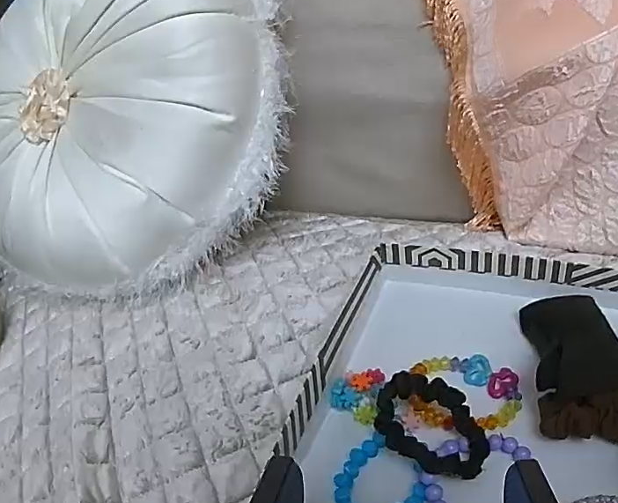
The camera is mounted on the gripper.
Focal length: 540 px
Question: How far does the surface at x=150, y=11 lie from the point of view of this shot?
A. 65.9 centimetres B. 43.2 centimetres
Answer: B. 43.2 centimetres

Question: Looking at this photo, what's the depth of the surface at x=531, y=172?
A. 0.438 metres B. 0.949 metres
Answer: A. 0.438 metres

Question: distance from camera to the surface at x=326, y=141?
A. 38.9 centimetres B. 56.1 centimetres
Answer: B. 56.1 centimetres

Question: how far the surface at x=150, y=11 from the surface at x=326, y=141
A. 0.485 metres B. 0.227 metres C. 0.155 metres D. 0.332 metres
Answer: B. 0.227 metres

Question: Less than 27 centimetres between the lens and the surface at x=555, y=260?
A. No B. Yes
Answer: A. No

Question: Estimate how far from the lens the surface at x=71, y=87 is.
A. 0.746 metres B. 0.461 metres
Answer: B. 0.461 metres

